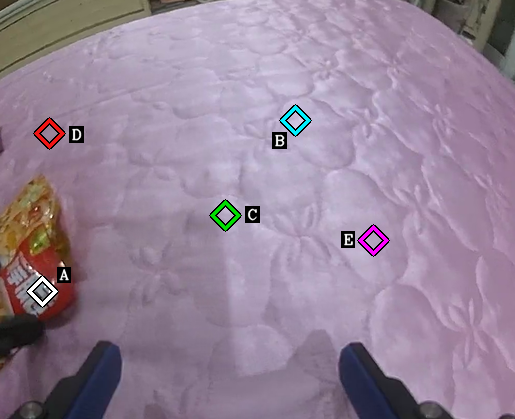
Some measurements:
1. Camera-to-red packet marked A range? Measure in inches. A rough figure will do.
5 inches.
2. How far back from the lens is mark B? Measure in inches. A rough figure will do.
8 inches.
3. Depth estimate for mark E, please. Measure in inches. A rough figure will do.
6 inches.
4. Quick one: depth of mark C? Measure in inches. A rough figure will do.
7 inches.
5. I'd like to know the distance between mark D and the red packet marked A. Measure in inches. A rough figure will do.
6 inches.
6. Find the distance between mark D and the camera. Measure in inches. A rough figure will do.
9 inches.
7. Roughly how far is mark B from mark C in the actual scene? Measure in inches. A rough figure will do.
3 inches.
